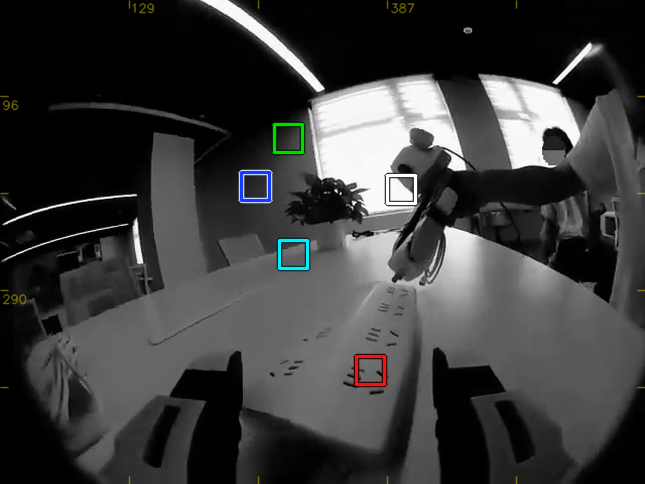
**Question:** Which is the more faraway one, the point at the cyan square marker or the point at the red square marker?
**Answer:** the point at the cyan square marker

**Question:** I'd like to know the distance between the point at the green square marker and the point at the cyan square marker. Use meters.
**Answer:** 2.26 m

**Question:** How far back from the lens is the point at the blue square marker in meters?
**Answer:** 2.86 m

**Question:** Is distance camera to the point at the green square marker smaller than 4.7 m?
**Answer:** yep

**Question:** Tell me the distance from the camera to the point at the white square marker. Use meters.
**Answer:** 2.27 m

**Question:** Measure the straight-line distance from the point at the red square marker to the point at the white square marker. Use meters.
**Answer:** 2.43 m

